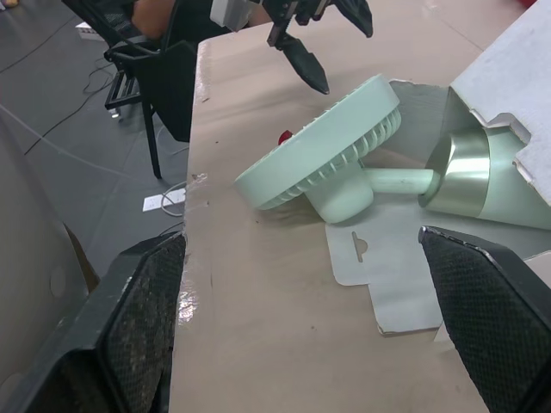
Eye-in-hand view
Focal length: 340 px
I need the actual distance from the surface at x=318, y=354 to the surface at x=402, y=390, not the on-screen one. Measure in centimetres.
5.2 centimetres
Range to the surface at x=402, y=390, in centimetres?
19.0 centimetres
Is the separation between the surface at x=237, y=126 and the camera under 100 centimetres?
Yes
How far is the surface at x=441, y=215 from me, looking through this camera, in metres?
0.262 metres
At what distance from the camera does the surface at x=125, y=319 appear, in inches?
2.4 inches
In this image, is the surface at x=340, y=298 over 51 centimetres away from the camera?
No
